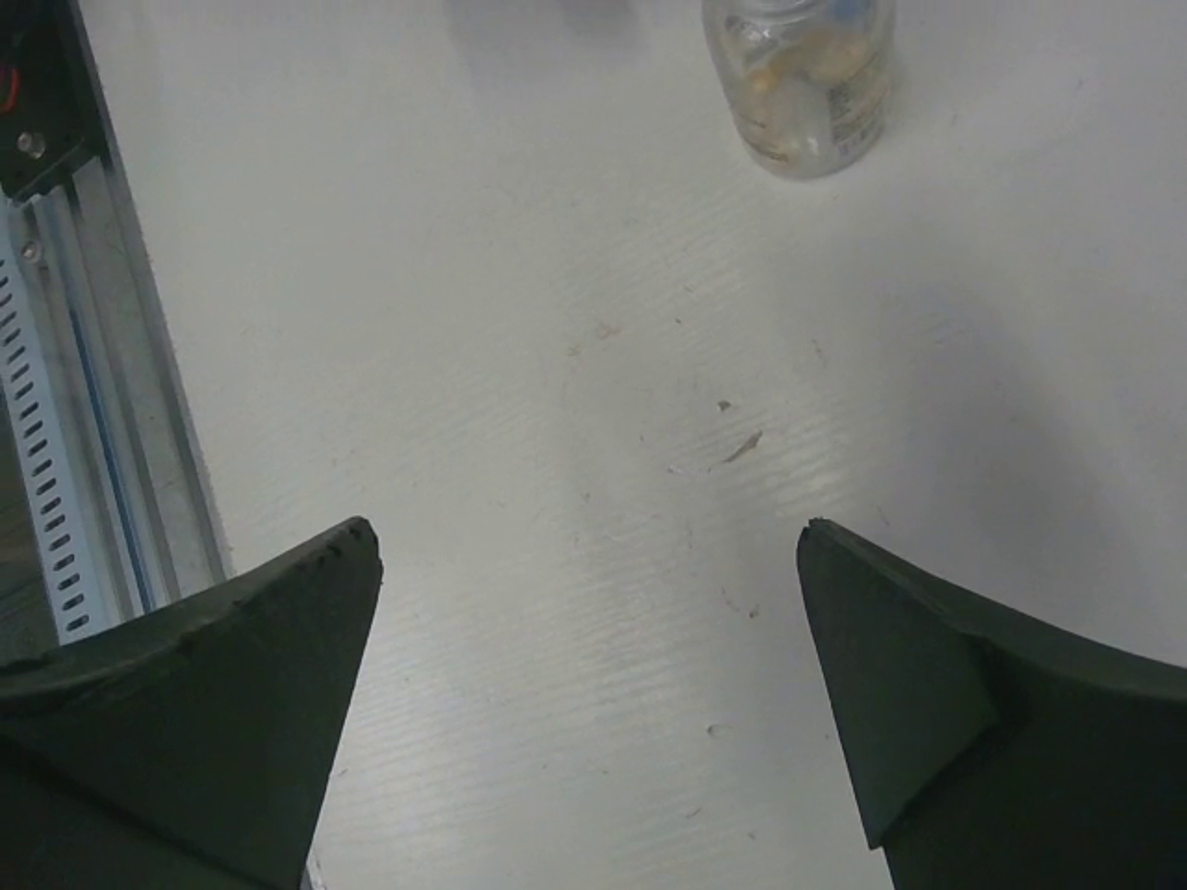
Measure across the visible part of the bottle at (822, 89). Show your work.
Physical span ~ 4.9 cm
Endpoints: (724, 89), (889, 89)
Span in pixels = 889 - 724 = 165 px
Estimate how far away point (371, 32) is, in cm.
31.5
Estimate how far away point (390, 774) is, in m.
0.292
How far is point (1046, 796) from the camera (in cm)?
6.9
